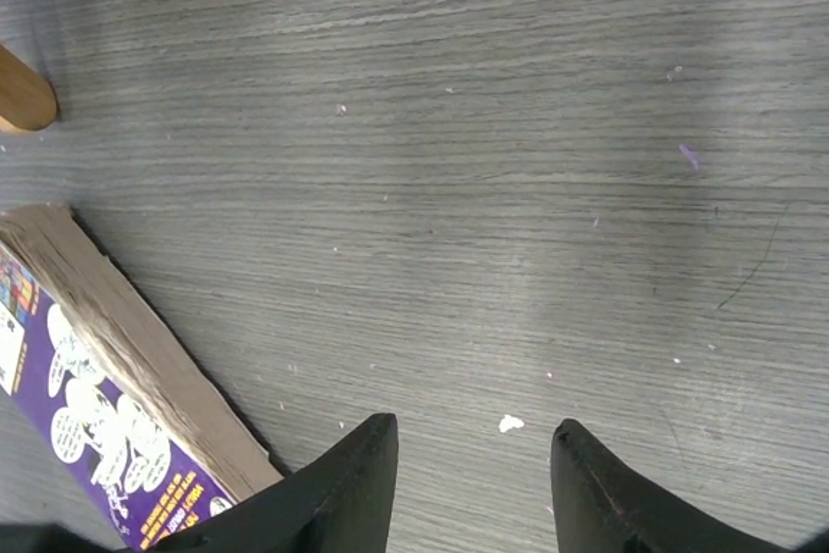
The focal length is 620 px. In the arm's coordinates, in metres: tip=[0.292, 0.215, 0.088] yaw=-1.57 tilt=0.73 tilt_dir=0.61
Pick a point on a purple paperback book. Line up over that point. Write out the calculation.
Purple paperback book: pixel (148, 488)
Spot straight below the gripper: (574, 347)
Error right in the picture ~ -0.214 m
Error up in the picture ~ -0.099 m
Picture right, in the arm's axes = (cos(yaw), sin(yaw)) = (cos(-1.57), sin(-1.57)) = (0.001, -1.000)
Picture up, in the arm's axes = (-sin(yaw), cos(yaw)) = (1.000, 0.001)
Move = error right * picture right + error up * picture up = -0.214 * (0.001, -1.000) + (-0.099) * (1.000, 0.001) = (-0.099, 0.214) m
Goal = tip + move = (0.292, 0.215) + (-0.099, 0.214) = (0.193, 0.429) m
Length of the move = sqrt((-0.099)**2 + 0.214**2) = 0.236 m
Lined up before moving (within 0.02 m)? 0.236 >= 0.02, so no
